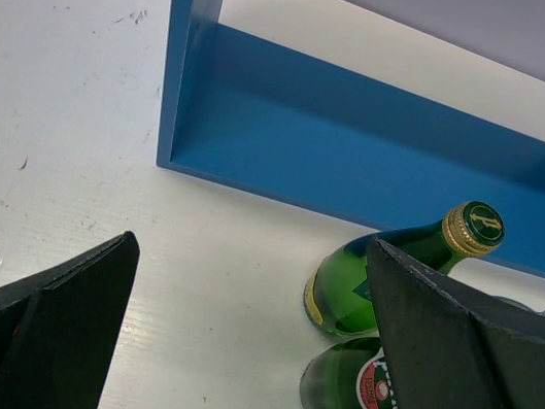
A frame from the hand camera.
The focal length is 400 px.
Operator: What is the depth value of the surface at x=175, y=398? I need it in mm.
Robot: 295 millimeters
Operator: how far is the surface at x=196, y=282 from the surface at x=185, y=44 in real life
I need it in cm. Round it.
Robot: 19 centimeters
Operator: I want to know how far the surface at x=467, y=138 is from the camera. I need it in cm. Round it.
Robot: 50 centimeters
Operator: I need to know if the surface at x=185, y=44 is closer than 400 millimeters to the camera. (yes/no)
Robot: Yes
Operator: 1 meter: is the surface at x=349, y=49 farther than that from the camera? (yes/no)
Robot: No
